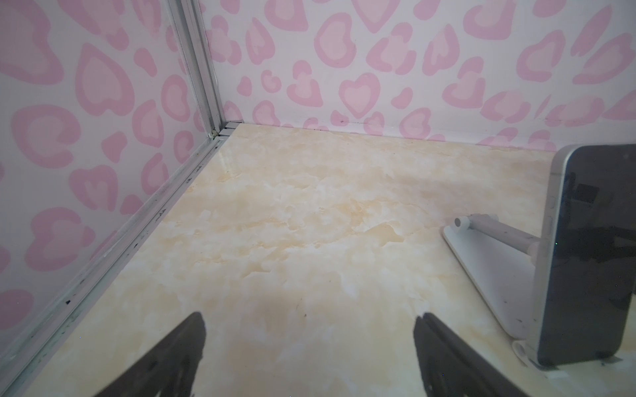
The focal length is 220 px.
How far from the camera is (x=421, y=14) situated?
0.330 metres

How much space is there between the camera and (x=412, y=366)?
0.556ft

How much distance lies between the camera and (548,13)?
0.308 meters

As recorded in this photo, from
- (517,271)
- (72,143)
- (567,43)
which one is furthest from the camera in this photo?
(567,43)

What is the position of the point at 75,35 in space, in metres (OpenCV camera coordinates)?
(-0.252, -0.165, 0.239)

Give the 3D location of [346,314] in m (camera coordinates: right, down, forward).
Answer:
(0.032, 0.095, 0.195)

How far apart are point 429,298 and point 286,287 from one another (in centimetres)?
13.3

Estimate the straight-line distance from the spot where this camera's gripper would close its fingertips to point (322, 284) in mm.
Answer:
123

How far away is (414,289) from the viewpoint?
0.210m

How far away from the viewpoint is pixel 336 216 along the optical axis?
274mm

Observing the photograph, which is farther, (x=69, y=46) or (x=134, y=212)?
(x=134, y=212)

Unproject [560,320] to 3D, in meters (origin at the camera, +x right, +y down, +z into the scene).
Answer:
(0.172, 0.078, 0.152)

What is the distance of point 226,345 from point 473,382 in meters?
0.172

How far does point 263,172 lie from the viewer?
334mm

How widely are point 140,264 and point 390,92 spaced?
43.4 centimetres

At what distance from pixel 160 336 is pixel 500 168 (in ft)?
1.560

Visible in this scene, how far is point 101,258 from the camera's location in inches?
11.20

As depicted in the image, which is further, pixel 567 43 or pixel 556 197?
pixel 567 43

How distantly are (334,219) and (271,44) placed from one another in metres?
0.311

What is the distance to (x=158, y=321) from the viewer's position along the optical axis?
18.9 centimetres

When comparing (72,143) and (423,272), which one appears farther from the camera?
(72,143)

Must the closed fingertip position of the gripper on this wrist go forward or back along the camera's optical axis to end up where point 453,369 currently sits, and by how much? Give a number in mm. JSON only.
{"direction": "back", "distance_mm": 23}

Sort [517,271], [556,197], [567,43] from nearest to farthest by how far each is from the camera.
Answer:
1. [556,197]
2. [517,271]
3. [567,43]

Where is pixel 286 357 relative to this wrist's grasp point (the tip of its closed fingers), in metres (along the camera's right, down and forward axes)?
(-0.017, 0.064, 0.079)

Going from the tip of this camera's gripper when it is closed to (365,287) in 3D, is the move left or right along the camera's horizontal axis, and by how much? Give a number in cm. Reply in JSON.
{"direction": "right", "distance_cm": 5.4}

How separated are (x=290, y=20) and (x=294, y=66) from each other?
6.3 centimetres

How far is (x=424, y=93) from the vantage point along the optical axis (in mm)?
391
